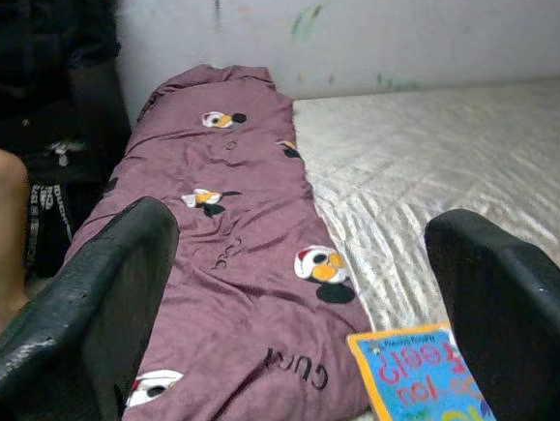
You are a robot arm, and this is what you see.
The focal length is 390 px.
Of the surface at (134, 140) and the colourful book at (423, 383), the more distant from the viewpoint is the surface at (134, 140).
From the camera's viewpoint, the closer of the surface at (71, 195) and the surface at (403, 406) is the surface at (403, 406).
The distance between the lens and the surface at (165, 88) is 135.2 cm.
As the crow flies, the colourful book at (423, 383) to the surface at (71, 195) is 109.1 cm.
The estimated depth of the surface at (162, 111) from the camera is 123.1 cm.
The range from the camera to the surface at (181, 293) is 58.3 cm.
